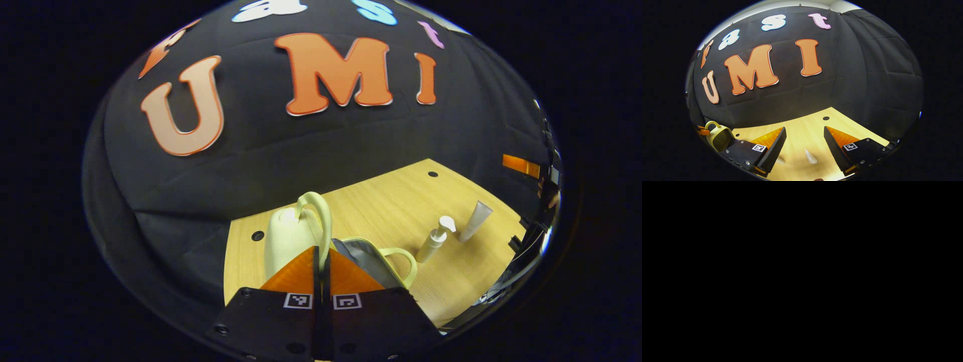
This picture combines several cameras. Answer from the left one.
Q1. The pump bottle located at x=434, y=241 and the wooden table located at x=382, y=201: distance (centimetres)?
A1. 23.8

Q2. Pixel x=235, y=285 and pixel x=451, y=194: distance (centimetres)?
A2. 63.3

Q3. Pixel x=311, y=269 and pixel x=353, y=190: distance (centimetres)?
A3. 42.1

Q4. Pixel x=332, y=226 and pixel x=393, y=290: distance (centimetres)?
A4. 34.7

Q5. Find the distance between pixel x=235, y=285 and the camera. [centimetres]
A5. 26.9

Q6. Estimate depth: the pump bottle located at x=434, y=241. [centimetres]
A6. 19.3

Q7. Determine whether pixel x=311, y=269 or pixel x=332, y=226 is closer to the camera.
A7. pixel x=311, y=269

